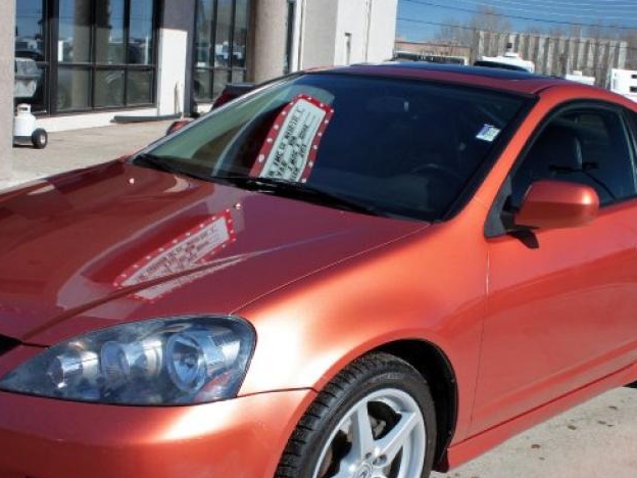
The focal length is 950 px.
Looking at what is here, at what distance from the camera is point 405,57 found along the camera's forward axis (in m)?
19.1

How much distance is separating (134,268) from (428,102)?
5.02 ft

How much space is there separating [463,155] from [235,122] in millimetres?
1086

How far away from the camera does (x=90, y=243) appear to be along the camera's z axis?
2.99 m

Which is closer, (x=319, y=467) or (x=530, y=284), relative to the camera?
(x=319, y=467)

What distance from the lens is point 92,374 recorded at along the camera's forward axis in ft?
7.93

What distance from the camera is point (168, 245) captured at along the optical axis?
294 centimetres

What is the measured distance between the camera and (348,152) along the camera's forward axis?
3.62m

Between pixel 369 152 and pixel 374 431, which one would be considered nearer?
pixel 374 431

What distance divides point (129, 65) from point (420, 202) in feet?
44.6

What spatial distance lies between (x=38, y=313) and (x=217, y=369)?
55 centimetres

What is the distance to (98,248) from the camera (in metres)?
2.95

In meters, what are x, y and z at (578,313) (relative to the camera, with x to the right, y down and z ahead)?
(0.97, 0.28, 3.59)

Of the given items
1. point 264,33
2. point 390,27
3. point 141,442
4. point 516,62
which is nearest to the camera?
point 141,442

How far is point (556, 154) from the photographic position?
3766 mm

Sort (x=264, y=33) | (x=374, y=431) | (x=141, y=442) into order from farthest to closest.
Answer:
(x=264, y=33)
(x=374, y=431)
(x=141, y=442)

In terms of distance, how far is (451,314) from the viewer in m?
3.01

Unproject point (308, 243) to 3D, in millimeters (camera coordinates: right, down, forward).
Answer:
(-30, 14, 2924)

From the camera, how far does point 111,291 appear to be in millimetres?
2661

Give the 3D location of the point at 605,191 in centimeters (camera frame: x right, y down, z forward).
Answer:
(117, -19, 396)

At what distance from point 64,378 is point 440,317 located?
1.17 metres

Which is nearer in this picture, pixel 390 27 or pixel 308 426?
pixel 308 426

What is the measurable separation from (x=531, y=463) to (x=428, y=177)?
51.2 inches
